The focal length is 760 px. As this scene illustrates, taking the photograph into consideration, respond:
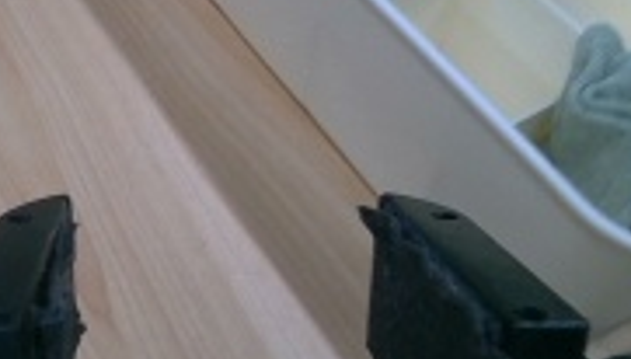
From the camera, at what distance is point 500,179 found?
197mm

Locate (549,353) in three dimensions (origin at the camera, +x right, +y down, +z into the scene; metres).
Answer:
(0.021, 0.016, 0.075)

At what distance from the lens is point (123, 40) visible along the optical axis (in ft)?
0.935

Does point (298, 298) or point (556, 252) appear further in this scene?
point (298, 298)

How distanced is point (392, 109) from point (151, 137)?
8.8 centimetres

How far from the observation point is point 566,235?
0.610 feet

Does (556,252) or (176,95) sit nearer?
(556,252)

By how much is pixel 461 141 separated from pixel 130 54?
138mm

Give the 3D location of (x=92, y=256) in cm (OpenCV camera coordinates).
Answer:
(-7.2, 2.5, 23.6)

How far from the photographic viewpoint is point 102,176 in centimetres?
25.2

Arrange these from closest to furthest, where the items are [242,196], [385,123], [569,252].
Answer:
[569,252], [385,123], [242,196]

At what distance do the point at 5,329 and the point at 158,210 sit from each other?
18.2cm

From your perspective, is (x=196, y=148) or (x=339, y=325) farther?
(x=196, y=148)

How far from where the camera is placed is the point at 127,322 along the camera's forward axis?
227 millimetres

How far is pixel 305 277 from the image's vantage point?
0.244 metres

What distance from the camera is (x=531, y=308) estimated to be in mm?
77

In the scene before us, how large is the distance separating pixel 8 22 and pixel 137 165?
0.281ft

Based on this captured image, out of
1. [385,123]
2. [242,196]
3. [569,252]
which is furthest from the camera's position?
[242,196]

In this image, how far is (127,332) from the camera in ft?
0.738

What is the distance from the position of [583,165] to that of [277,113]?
0.105m

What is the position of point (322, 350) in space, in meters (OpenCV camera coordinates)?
(0.001, 0.052, 0.232)

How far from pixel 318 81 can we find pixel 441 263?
0.169 metres

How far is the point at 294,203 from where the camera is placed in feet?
0.847
